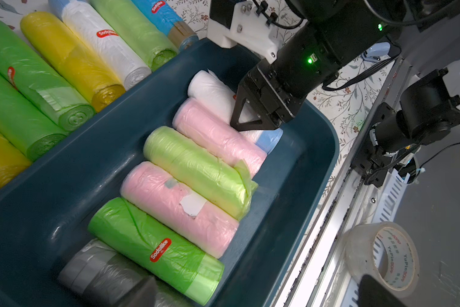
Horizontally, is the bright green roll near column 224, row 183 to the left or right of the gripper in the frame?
Left
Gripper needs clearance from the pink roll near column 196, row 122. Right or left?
Right
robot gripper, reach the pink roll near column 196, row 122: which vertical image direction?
Up
